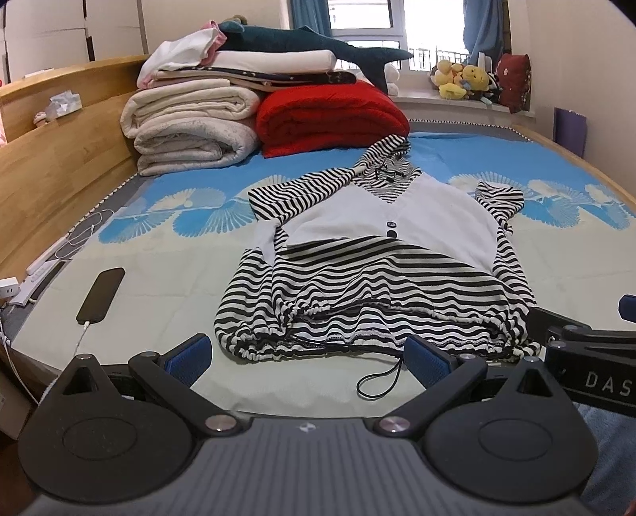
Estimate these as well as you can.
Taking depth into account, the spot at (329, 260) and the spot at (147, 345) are 34.0 cm apart.
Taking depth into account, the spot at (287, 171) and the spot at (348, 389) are 77.1 cm apart.
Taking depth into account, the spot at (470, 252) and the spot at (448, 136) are 92.0 cm apart.
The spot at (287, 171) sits 94.4 cm from the camera.
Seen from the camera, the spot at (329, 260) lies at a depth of 51.6 cm.
